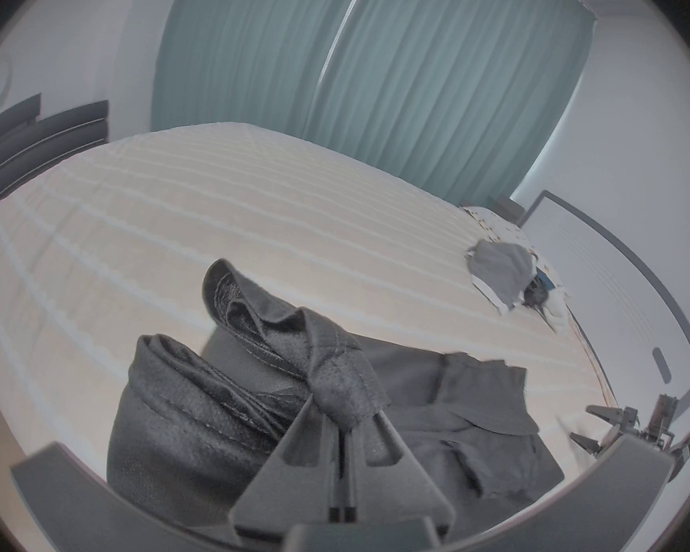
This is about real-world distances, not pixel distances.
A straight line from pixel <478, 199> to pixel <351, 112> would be 1.2 meters long.
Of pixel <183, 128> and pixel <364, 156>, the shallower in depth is pixel <183, 128>.
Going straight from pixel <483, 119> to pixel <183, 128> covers 1.8 meters.
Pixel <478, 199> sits 1.5 meters from the camera.
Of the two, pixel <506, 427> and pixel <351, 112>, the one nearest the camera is pixel <506, 427>.
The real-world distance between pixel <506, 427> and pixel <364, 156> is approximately 1.6 meters.
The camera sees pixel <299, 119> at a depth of 1.3 meters.
